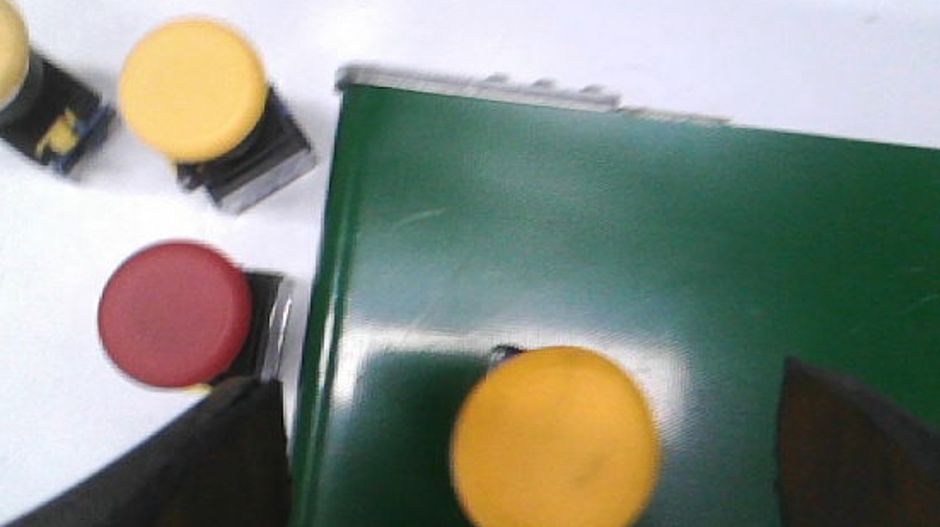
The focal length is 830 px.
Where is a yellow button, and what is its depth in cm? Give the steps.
Position in the image: (555, 451)
Endpoints: (449, 452), (661, 452)
Apparent span = 661 - 449 = 212 px
Actual span ~ 4.2 cm
Distance = focal length * actual span / apparent span = 830 * 4.2 / 212 = 16.4 cm
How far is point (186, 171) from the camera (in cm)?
25.6
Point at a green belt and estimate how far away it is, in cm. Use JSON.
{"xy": [700, 294], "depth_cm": 23.6}
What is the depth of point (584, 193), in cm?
23.7
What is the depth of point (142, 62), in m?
0.23
